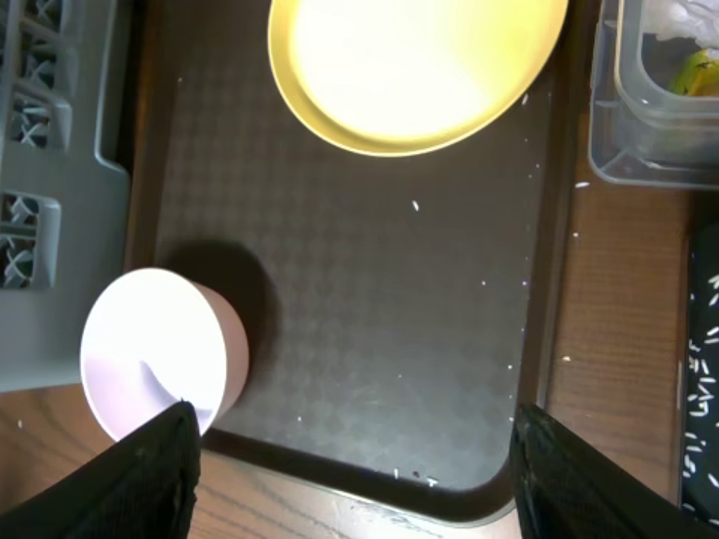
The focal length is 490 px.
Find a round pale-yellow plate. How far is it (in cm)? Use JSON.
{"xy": [402, 72], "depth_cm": 30.9}
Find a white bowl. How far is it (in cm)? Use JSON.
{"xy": [165, 337], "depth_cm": 36.0}
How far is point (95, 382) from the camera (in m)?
0.332
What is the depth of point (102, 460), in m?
0.073
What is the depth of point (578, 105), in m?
0.275
